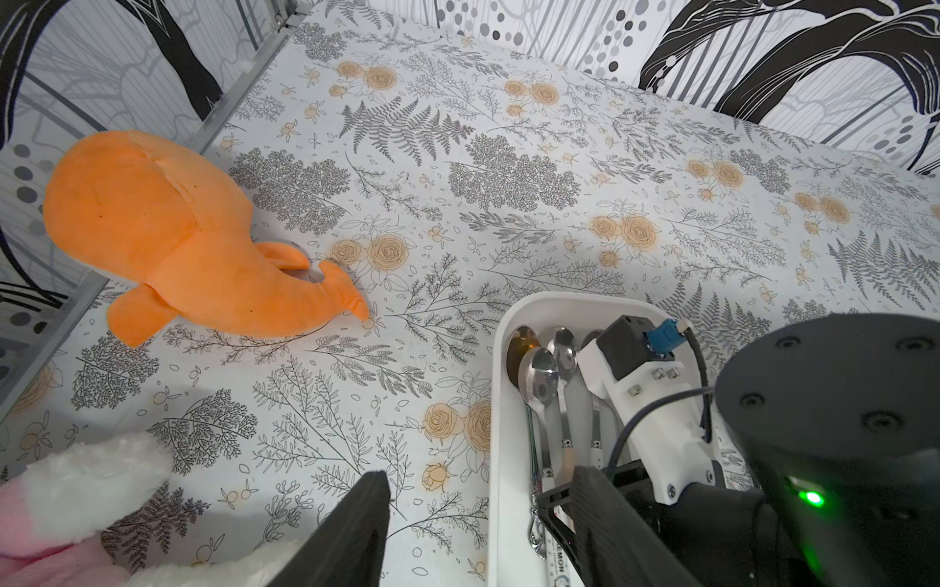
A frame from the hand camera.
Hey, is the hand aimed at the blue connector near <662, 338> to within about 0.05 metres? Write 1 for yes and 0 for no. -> 0
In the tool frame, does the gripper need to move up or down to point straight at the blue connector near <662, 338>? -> To aim directly at the blue connector near <662, 338>, the end effector must shift, in its own frame, down.
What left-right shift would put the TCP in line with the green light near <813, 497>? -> The left-right offset of the green light near <813, 497> with respect to the end effector is 0.093 metres right.
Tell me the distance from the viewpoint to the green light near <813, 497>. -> In this image, the depth of the green light near <813, 497> is roughly 0.091 metres.
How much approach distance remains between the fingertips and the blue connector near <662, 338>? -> For the fingertips to be even with the blue connector near <662, 338>, the arm must advance 0.104 metres.
